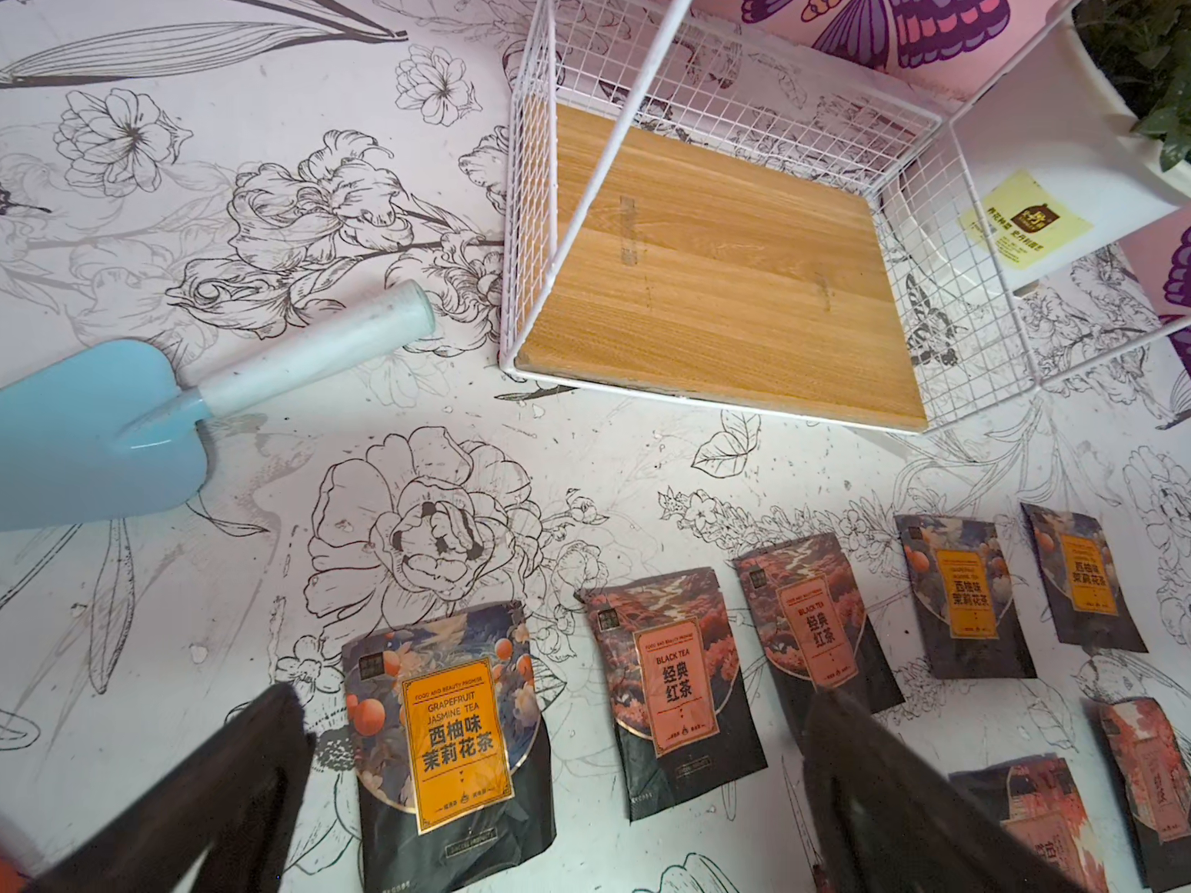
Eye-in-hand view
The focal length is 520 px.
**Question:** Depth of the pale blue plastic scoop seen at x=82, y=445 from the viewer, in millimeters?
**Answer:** Around 203 mm

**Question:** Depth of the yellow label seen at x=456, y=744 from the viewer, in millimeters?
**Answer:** Around 205 mm

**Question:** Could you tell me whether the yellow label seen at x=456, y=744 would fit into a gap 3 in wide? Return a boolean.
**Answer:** True

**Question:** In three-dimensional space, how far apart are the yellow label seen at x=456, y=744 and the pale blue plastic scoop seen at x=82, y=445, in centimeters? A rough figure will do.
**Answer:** Around 18 cm

